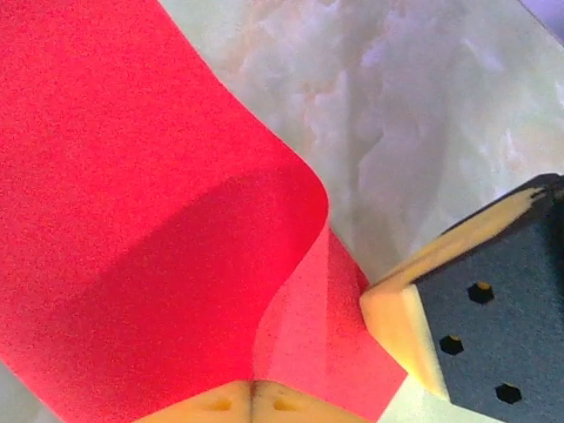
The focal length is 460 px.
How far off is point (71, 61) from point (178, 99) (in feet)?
0.103

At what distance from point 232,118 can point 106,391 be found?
0.290 feet

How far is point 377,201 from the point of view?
6.89 inches

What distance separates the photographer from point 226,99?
0.486 ft

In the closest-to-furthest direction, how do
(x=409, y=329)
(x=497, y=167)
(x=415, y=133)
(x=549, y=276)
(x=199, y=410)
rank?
(x=199, y=410) < (x=549, y=276) < (x=409, y=329) < (x=415, y=133) < (x=497, y=167)

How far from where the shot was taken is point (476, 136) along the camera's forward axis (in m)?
0.213

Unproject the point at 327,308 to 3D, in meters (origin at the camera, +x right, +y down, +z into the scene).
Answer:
(0.015, 0.032, 0.152)

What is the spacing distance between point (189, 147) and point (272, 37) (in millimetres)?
54

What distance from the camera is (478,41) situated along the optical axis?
0.225 meters

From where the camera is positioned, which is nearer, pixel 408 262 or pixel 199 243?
pixel 199 243

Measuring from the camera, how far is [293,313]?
0.146 m

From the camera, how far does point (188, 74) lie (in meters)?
0.143

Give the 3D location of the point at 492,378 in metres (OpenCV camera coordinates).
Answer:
(0.054, 0.043, 0.120)

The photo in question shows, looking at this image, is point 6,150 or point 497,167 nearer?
point 6,150

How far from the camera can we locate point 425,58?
20.4 centimetres

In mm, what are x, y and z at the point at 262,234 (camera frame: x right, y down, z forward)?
(-6, 7, 146)

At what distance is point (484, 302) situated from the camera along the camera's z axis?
116mm

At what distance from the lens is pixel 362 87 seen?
18.1cm

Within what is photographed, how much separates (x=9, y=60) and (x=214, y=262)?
0.077 meters

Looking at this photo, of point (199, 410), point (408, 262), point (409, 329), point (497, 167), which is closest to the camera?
point (199, 410)

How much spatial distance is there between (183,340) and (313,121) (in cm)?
8.7

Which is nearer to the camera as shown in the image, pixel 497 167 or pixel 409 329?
pixel 409 329

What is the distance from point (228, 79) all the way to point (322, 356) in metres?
0.095
